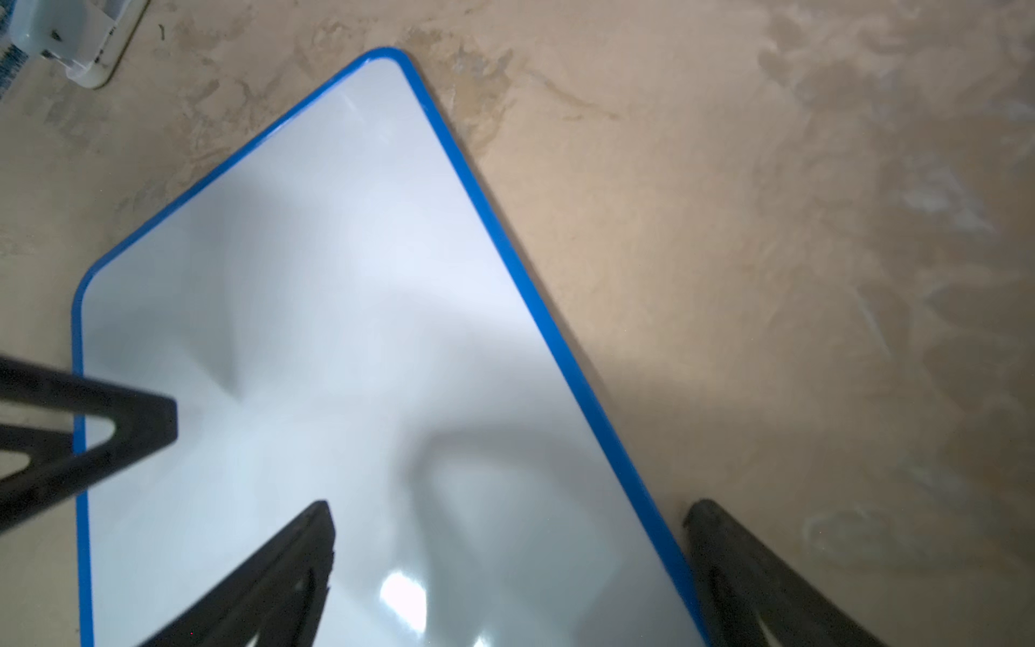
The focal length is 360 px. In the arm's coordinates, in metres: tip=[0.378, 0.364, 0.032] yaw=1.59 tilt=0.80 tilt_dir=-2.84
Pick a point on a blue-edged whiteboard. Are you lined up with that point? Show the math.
Blue-edged whiteboard: at (321, 300)
Spot straight below the gripper: (530, 513)
Offset right in the picture ≈ -0.090 m
Offset up in the picture ≈ 0.072 m
Picture right, in the arm's axes = (cos(yaw), sin(yaw)) = (cos(1.59), sin(1.59)) = (-0.019, 1.000)
Picture up, in the arm's axes = (-sin(yaw), cos(yaw)) = (-1.000, -0.019)
Move = offset right × picture right + offset up × picture up = -0.090 × (-0.019, 1.000) + 0.072 × (-1.000, -0.019) = (-0.070, -0.091) m
New position = tip + move = (0.378, 0.364) + (-0.070, -0.091) = (0.308, 0.273) m
Length of the move = √((-0.070)² + (-0.091)²) = 0.115 m
Lined up (within 0.02 m)? 0.115 ≥ 0.02, so no
